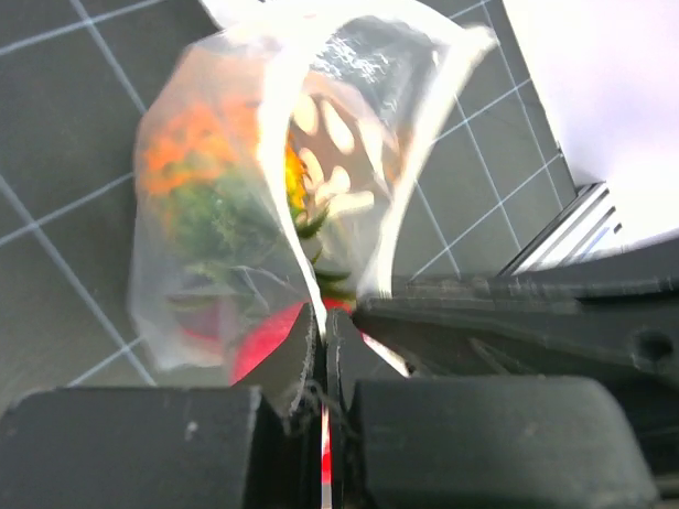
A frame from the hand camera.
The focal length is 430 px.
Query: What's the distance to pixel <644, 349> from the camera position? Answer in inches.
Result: 4.2 inches
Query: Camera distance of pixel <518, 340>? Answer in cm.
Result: 11.7 centimeters
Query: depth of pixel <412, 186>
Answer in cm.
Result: 46.1 centimeters
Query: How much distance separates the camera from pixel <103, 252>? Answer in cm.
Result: 31.6 centimeters
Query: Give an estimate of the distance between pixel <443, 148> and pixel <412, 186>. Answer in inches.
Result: 2.5 inches
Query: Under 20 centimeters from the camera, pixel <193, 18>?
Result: no
